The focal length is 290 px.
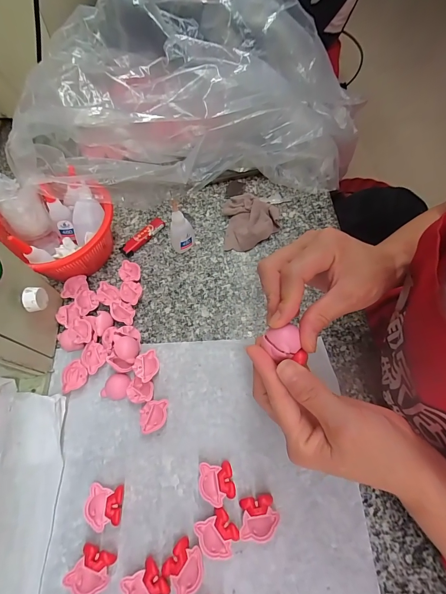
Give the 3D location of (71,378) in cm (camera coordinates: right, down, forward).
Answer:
(-17.4, 9.3, 33.7)

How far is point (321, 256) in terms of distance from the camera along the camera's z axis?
8.42 inches

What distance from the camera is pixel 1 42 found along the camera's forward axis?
0.491 m

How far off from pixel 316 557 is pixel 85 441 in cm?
25.1

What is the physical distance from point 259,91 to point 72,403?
44.9 centimetres

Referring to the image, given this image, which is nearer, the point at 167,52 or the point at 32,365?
the point at 32,365

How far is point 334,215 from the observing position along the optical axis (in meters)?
0.444

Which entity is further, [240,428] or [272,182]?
[272,182]

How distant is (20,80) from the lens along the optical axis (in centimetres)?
54.8

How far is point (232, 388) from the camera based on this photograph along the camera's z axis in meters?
0.335

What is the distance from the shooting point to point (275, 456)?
0.301 meters

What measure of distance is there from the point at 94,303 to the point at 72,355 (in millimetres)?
69

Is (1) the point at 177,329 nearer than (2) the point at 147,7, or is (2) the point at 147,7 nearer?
(1) the point at 177,329

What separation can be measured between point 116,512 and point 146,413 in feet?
0.290

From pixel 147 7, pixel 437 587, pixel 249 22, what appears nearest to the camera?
pixel 437 587

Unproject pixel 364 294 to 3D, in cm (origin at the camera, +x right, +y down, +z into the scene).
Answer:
(10.5, -0.2, 21.7)

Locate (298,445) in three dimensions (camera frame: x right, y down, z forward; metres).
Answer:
(0.051, 0.100, 0.198)

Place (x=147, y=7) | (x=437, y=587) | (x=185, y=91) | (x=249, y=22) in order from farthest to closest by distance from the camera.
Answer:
(x=249, y=22) > (x=147, y=7) > (x=185, y=91) > (x=437, y=587)

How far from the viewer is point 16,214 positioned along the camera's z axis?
1.183 ft

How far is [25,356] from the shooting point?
0.999 ft

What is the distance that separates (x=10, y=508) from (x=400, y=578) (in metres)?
0.360

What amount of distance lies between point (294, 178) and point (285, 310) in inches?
13.13

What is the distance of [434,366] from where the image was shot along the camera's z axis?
0.194 meters
